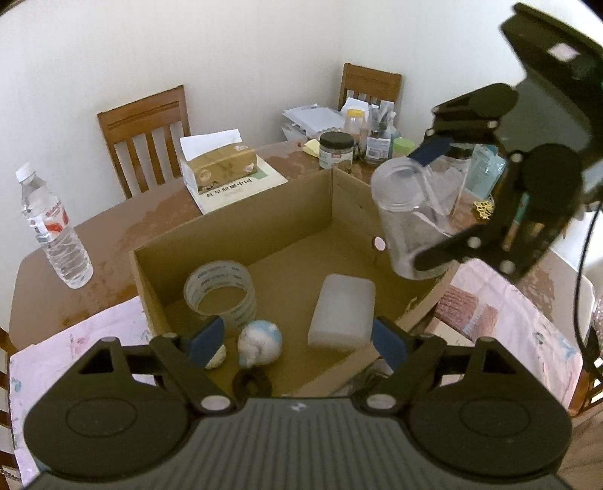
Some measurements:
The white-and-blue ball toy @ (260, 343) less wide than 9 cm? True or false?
true
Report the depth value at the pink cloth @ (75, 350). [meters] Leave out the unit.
0.271
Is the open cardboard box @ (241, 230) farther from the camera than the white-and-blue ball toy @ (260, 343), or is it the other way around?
open cardboard box
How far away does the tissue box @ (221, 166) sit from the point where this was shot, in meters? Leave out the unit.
0.488
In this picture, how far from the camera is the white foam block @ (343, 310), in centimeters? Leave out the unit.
29.1
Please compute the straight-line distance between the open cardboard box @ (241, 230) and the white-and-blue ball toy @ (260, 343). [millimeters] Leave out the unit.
147
